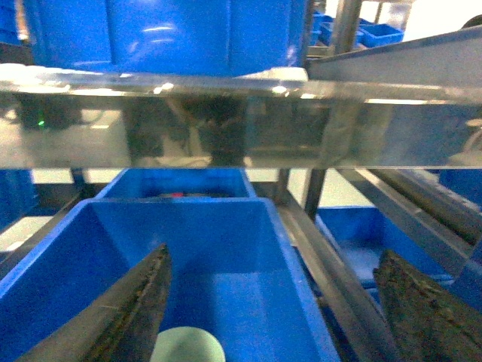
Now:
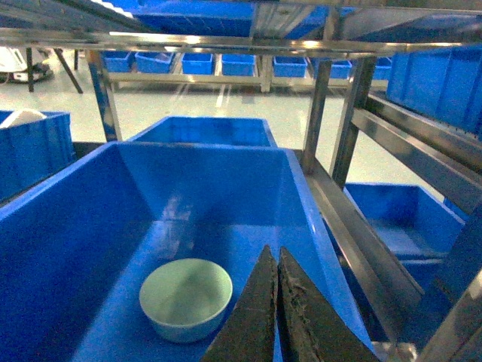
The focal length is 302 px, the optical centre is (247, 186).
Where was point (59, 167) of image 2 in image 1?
[20, 214]
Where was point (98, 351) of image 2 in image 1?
out of view
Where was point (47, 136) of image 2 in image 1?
[6, 183]
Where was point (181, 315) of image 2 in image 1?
out of view
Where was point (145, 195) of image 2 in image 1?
[122, 251]
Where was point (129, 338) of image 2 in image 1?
out of view
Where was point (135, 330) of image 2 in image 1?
out of view
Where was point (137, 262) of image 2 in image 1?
hidden
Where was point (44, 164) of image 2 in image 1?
[4, 213]
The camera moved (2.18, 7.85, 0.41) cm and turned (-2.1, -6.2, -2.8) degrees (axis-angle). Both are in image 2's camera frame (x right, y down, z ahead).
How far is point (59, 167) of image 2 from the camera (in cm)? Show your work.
Match in image 1: (20, 214)
Lens distortion: small
Corrected for the turn = (20, 214) rotated by (2.1, 6.2, 2.8) degrees = (67, 192)
Shift in y = 192 - 167 = 25 px
Pixels from centre = 192 - 186 = 6 px
Depth = (focal length × move down - pixels from centre × move ahead) / shift = (302 × 7.85 - 6 × 0.41) / 25 = (2370.7 - 2.46) / 25 = 2368.24 / 25 = 94.7 cm
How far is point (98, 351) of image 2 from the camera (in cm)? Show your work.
Match in image 1: out of view, so can't triangulate
Depth ≈ 36.2 cm
